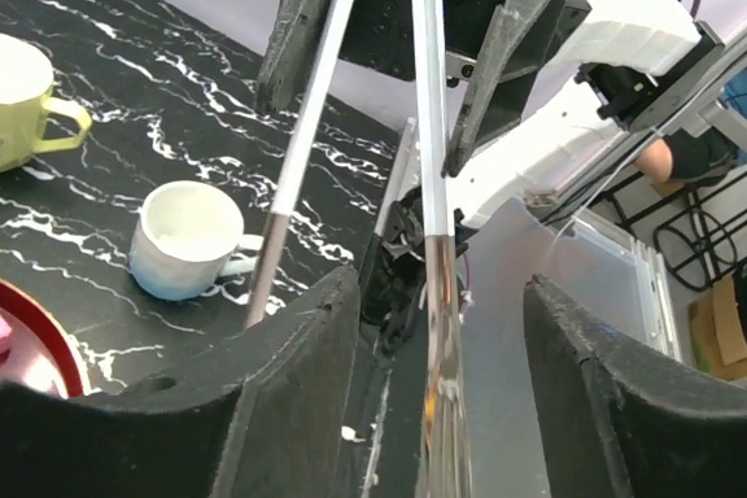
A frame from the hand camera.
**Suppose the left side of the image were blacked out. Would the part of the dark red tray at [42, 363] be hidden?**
yes

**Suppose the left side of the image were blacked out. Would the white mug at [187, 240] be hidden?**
yes

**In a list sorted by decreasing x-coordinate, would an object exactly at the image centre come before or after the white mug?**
before

